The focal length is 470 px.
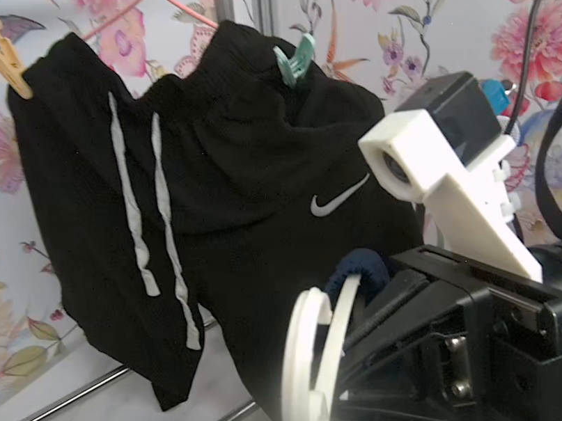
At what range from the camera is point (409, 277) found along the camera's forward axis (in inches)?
8.83

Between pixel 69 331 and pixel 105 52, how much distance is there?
1.368 ft

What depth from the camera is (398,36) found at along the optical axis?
2.648 ft

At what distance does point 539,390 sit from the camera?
0.584 ft

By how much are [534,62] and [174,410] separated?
2.238 ft

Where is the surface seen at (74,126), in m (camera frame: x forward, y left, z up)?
(0.461, 0.204, 0.077)

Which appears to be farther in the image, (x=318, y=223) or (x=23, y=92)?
(x=23, y=92)

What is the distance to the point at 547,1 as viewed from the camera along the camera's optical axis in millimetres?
664

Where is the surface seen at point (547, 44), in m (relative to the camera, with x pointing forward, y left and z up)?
(0.683, -0.375, 0.217)

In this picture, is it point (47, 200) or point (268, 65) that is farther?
point (47, 200)

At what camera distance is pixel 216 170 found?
443 mm

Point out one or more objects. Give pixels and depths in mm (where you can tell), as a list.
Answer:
- wooden clothespin (9, 67): 473 mm
- teal clothespin (294, 66): 389 mm
- hanger (317, 404)

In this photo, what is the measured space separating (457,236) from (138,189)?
342mm

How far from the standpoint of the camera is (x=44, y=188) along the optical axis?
522 mm

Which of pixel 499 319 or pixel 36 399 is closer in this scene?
pixel 499 319

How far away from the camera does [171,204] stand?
1.515 feet

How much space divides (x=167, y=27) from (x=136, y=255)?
43.2cm

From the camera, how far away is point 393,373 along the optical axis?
207 millimetres
